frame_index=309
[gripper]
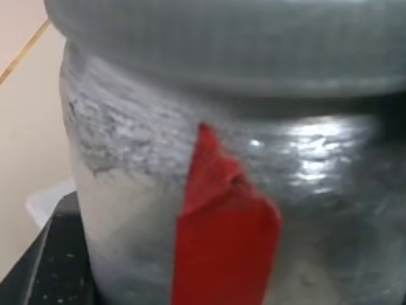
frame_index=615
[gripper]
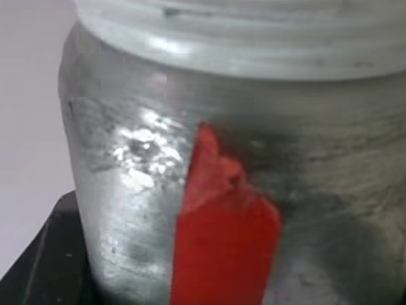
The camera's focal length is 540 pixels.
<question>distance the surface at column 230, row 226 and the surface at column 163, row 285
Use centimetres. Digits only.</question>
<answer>1.1</answer>
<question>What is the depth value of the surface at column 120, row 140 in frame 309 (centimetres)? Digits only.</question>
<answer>5.5</answer>
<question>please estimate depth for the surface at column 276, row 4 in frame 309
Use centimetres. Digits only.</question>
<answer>5.0</answer>
